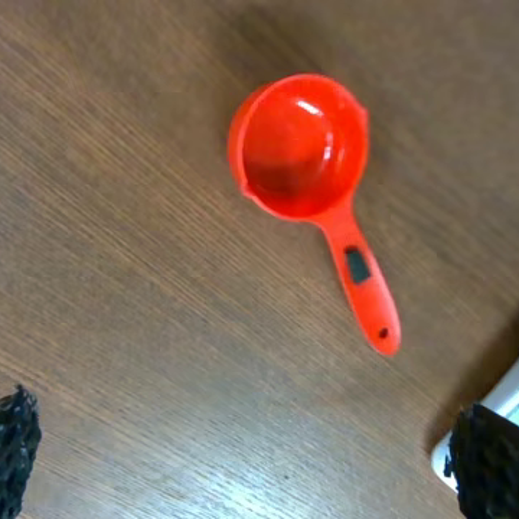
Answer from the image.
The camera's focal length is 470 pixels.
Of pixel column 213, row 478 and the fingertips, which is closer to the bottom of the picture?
Pixel column 213, row 478.
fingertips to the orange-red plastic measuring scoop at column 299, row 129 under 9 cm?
No.
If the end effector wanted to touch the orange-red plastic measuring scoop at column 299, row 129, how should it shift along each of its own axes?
Right: 2.1 cm, up: 3.3 cm and forward: 14.3 cm.
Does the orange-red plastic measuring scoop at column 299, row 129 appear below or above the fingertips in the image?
Above.
